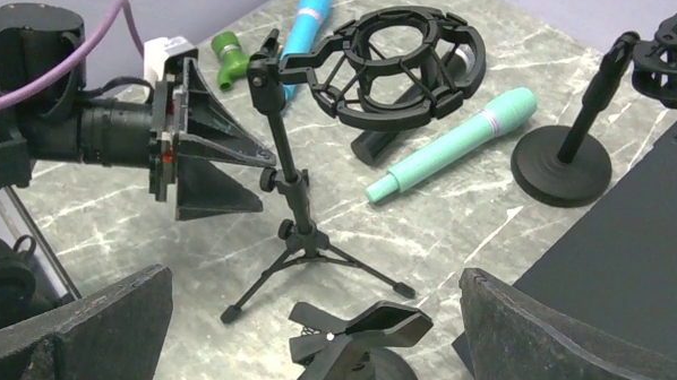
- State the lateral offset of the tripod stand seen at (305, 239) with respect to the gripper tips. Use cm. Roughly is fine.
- left 2 cm
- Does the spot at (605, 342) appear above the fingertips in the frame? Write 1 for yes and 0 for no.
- 0
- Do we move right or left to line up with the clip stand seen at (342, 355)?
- right
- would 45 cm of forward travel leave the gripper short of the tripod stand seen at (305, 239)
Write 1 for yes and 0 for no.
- 0
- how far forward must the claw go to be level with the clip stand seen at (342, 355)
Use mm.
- 30 mm
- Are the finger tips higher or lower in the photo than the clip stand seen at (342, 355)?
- higher
